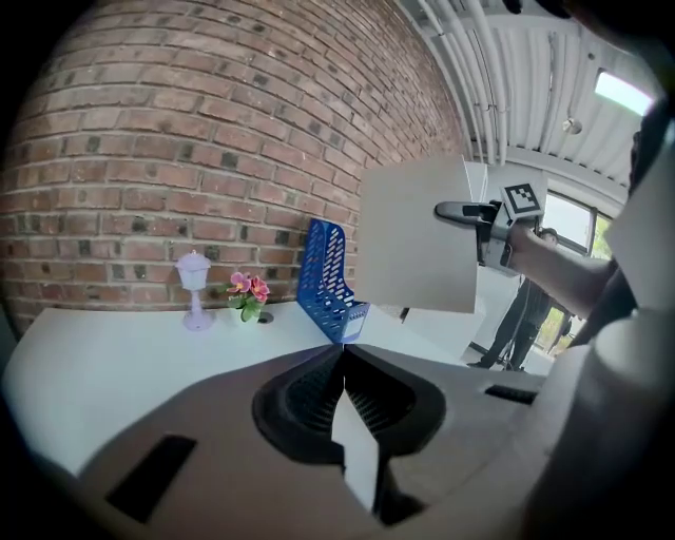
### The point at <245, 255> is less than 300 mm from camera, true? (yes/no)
no

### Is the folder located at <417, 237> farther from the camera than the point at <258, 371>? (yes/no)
yes

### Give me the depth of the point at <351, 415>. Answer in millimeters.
About 233 mm from the camera.

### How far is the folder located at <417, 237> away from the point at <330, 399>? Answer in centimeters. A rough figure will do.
roughly 29 cm

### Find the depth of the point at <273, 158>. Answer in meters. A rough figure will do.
The camera is 0.36 m from the point at <273, 158>.

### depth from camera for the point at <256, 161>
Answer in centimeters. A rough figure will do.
Roughly 33 cm.

